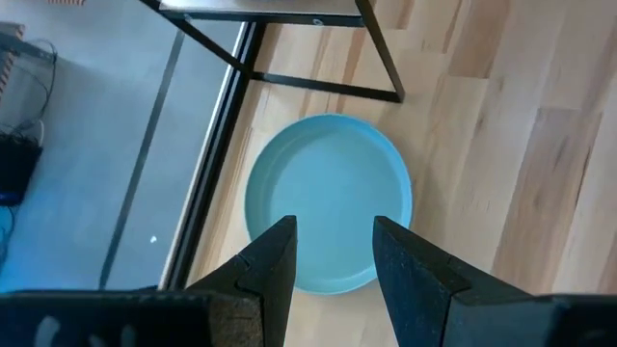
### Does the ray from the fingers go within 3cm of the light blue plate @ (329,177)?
no

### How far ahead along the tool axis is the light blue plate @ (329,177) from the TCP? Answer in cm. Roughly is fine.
23cm forward.

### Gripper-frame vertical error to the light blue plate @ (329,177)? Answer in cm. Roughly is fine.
6cm down.

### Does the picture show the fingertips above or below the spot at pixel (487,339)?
Above.

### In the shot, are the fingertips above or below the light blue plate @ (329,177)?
Below.

